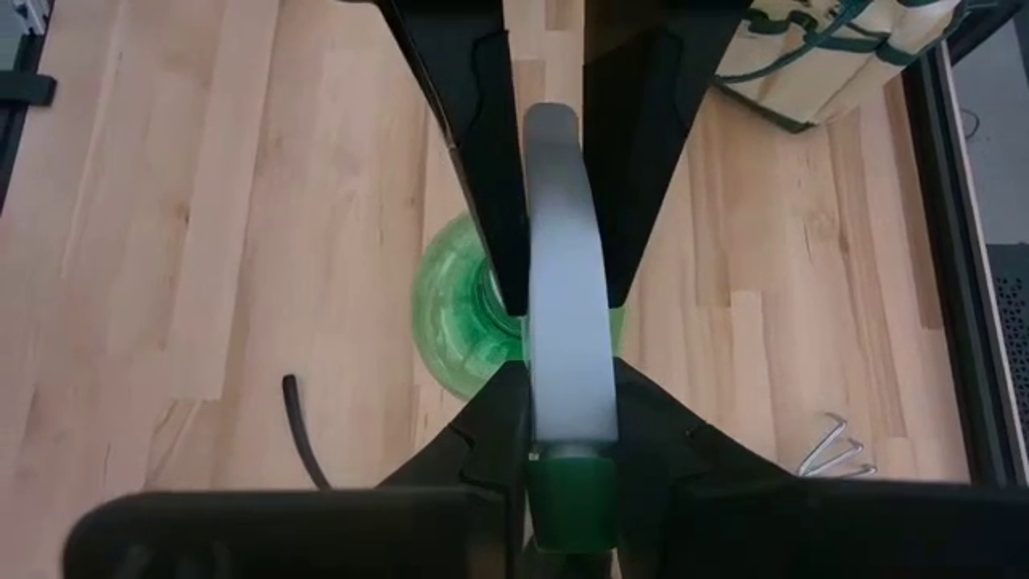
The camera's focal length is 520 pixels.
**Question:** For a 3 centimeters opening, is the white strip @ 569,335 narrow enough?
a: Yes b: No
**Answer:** a

